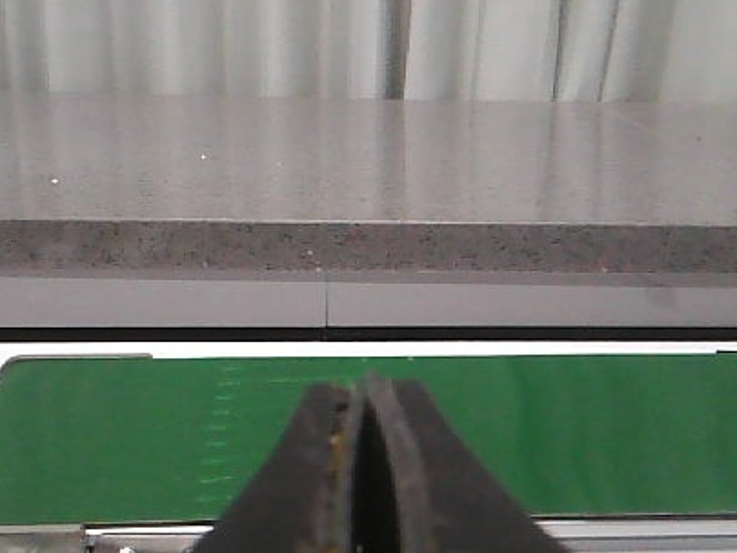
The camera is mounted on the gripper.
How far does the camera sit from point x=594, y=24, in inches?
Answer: 47.5 in
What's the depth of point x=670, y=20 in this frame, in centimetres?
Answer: 121.7 cm
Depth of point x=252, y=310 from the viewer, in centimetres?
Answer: 67.9 cm
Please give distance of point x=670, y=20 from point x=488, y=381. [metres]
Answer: 0.917 m
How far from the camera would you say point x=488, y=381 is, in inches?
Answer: 18.5 in
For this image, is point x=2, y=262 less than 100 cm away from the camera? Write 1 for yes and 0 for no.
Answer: 1
